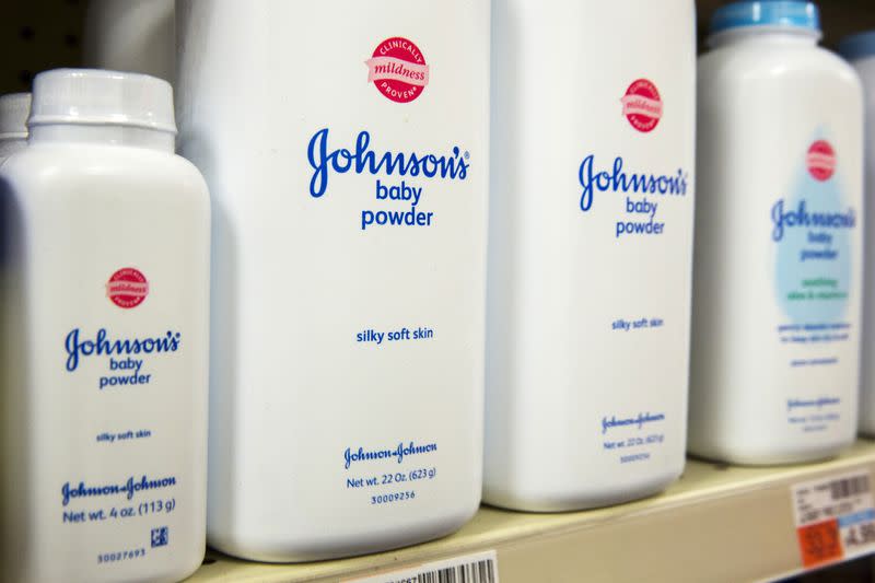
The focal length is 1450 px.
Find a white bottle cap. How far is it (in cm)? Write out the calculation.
Position in the image: (102, 100)
Edges: (34, 95), (172, 104)
Span in pixels = √((172 - 34)² + (104 - 95)²) = 138 px
True span ≈ 3.8 cm
Depth = focal length × true span / span in pixels = 1450 × 3.8 / 138 = 39.9 cm
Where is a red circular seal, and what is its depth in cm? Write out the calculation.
Position in the image: (398, 69)
Edges: (383, 41), (413, 98)
Span in pixels = √((413 - 383)² + (98 - 41)²) = 64 px
True span ≈ 2.0 cm
Depth = focal length × true span / span in pixels = 1450 × 2.0 / 64 = 45.3 cm
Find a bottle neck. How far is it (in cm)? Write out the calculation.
Position in the image: (103, 136)
Edges: (31, 131), (174, 140)
Span in pixels = √((174 - 31)² + (140 - 131)²) = 143 px
True span ≈ 4.0 cm
Depth = focal length × true span / span in pixels = 1450 × 4.0 / 143 = 40.6 cm
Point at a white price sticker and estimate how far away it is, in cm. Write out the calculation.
Position in the image: (444, 571)
Edges: (347, 582), (497, 566)
Span in pixels = √((497 - 347)² + (582 - 566)²) = 151 px
True span ≈ 4.7 cm
Depth = focal length × true span / span in pixels = 1450 × 4.7 / 151 = 45.1 cm
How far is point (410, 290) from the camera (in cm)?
44.8
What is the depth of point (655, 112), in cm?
50.9
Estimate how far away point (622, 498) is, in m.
0.506
